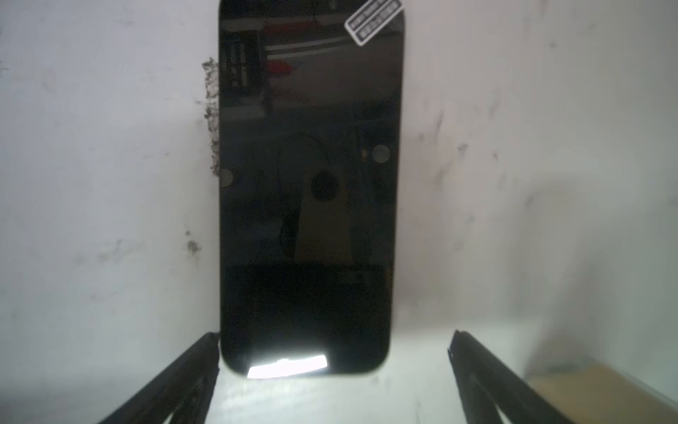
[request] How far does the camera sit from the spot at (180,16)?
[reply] In camera coordinates, the spot at (180,16) has a depth of 9.7 centimetres.
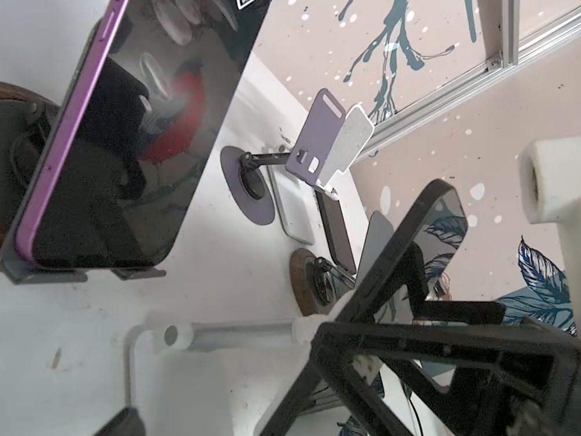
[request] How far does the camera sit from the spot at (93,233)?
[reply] In camera coordinates, the spot at (93,233) has a depth of 16.2 centimetres.
